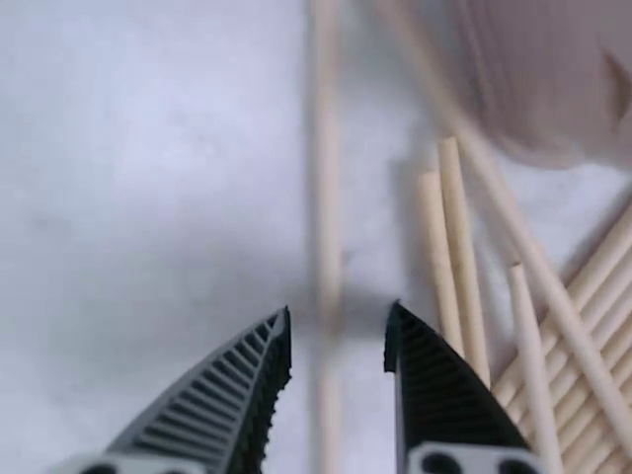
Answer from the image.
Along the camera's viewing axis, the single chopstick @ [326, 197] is 11.8 centimeters out.
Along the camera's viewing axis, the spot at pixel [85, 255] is 12.5 centimeters out.
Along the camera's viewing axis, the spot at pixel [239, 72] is 10.7 centimeters out.
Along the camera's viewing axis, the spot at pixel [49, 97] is 10.9 centimeters out.
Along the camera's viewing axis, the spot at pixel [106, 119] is 11.1 centimeters out.
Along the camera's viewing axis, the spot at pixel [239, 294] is 12.8 centimeters out.
